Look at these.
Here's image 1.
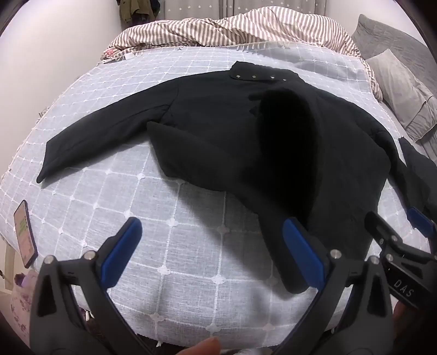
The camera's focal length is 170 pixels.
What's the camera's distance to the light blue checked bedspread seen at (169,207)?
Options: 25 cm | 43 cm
25 cm

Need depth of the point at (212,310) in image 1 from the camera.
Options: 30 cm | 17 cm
17 cm

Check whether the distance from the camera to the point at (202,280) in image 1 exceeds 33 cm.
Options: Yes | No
No

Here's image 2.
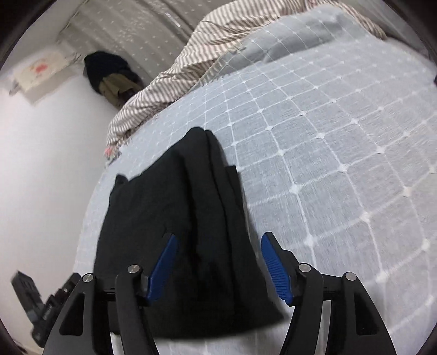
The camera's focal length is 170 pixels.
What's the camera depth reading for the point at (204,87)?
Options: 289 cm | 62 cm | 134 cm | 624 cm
62 cm

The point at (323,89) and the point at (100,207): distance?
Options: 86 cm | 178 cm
86 cm

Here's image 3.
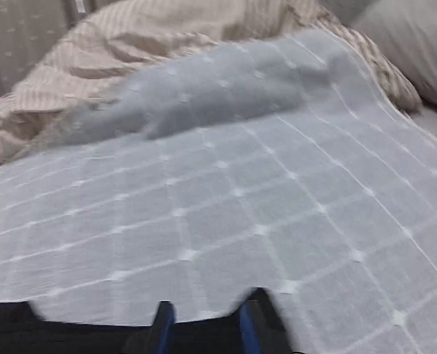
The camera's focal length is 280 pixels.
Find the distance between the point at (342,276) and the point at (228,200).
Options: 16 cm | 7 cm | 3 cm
16 cm

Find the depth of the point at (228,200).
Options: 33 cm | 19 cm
33 cm

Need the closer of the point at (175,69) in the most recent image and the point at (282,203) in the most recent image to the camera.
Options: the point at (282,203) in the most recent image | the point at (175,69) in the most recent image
the point at (282,203) in the most recent image

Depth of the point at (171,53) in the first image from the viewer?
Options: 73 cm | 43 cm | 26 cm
73 cm

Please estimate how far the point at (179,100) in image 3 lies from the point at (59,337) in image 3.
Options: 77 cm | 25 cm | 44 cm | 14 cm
44 cm

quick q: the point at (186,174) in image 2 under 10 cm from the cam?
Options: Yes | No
No

